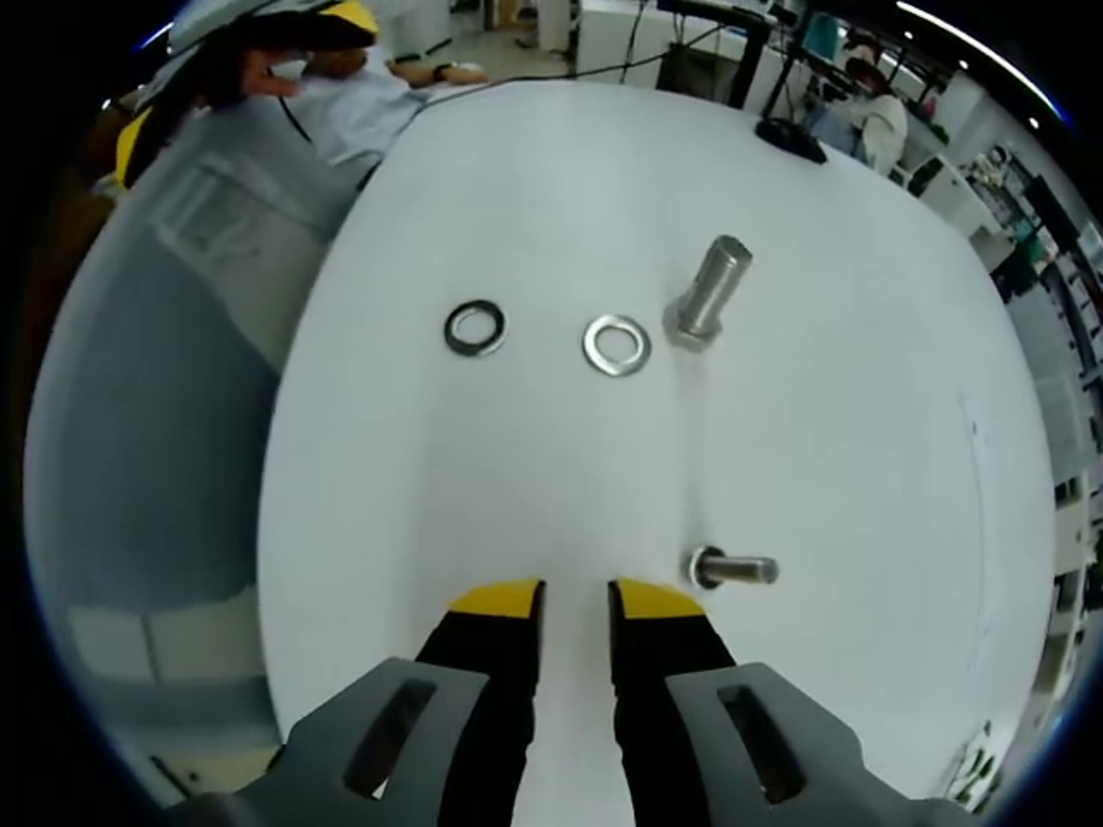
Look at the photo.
1. How wide is the washer at (607, 323) from the gripper's point of view?
(1) 0.5 inches (2) 0.8 inches (3) 1.4 inches (4) 0.3 inches
3
2. depth from camera for the washer at (607, 323)
(1) 7.5 inches (2) 4.8 inches (3) 11.8 inches (4) 3.0 inches
1
